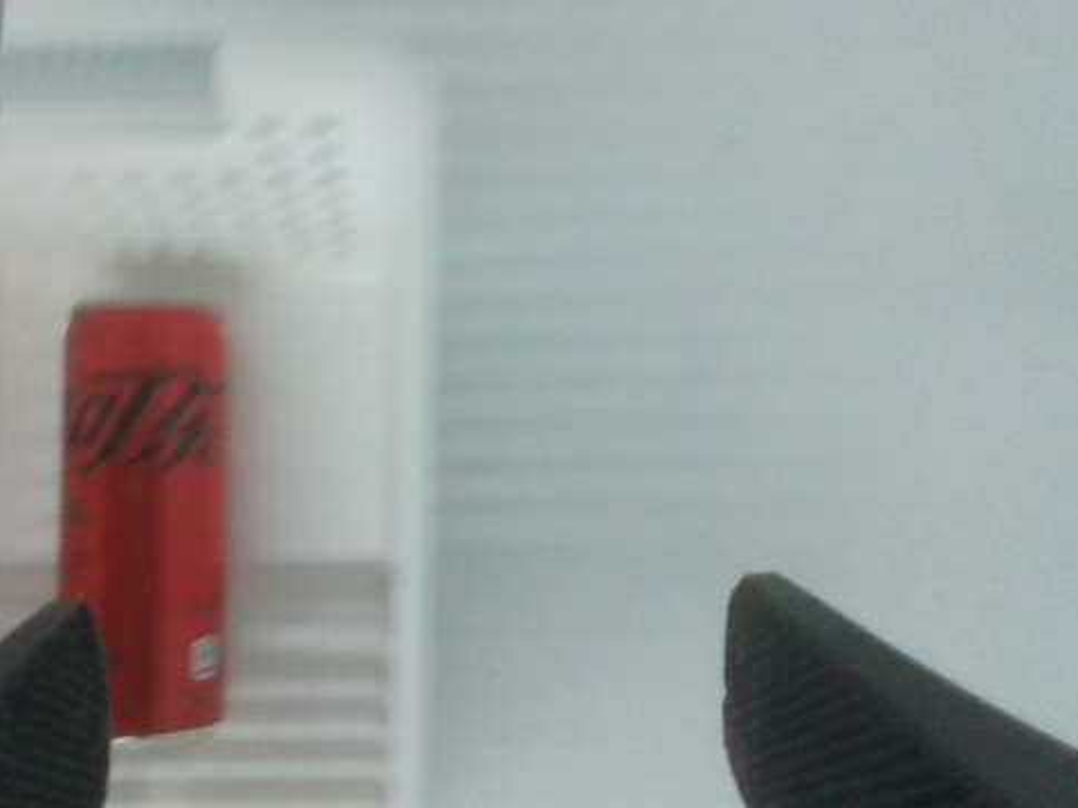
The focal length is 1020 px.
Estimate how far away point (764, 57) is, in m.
0.417
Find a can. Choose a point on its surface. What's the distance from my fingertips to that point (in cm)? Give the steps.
Where the fingertips would meet: pixel (425, 668), depth ≈ 11.9 cm
Can: pixel (144, 528), depth ≈ 30.0 cm
Ahead = object depth − fingertip depth = 30.0 − 11.9 = 18.1 cm
Right of the fingertips ≈ -7.7 cm
Down from the fingertips ≈ 0.6 cm
Distance = √(ahead² + right² + down²) = √(18.1² + (-7.7)² + 0.6²) = 19.7 cm
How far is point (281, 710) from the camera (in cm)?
35.6
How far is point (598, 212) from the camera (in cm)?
40.9
